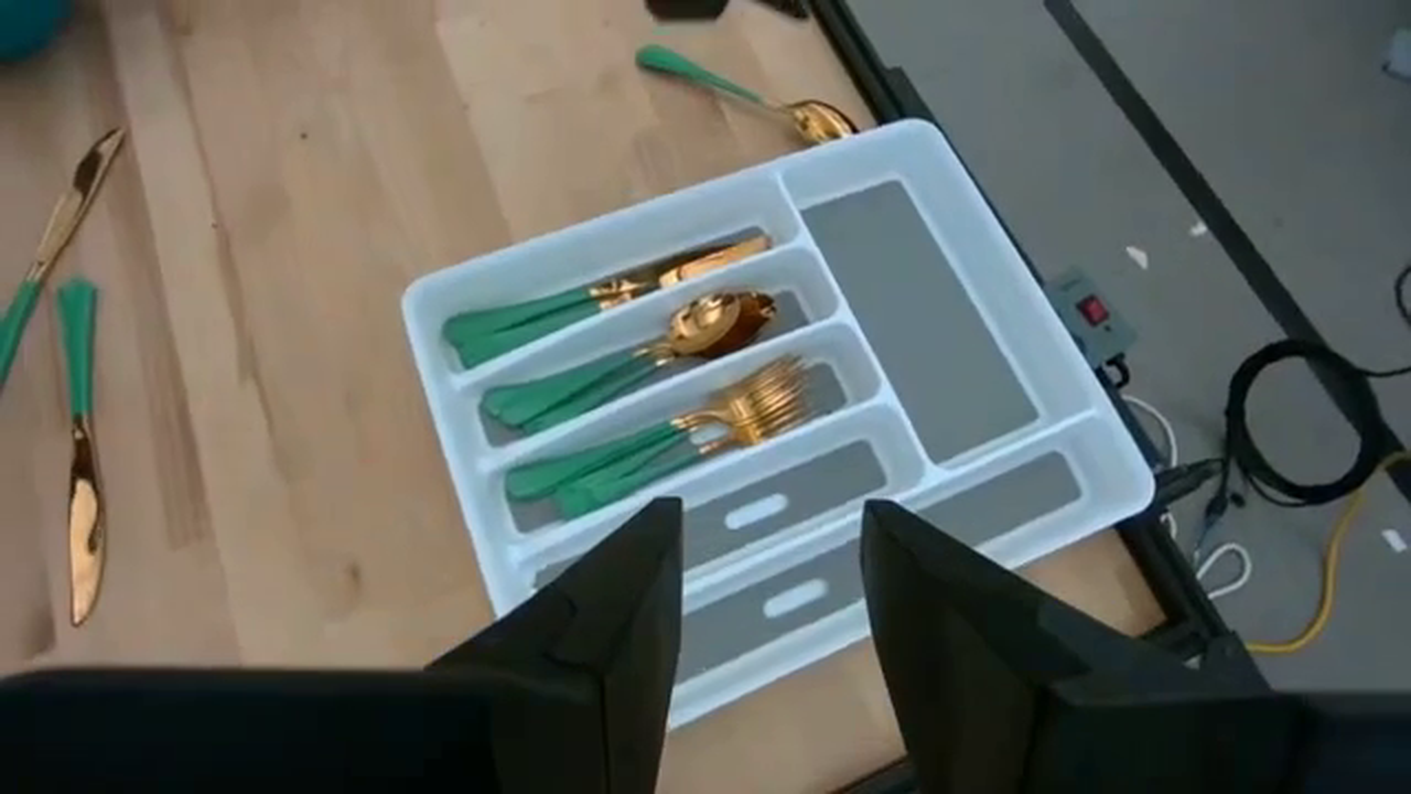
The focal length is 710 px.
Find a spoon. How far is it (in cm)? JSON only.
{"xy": [717, 323], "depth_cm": 46.1}
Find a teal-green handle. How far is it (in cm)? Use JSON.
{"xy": [76, 294], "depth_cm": 47.7}
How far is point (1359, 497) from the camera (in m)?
1.36
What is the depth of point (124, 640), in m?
0.41
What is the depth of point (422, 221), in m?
0.51
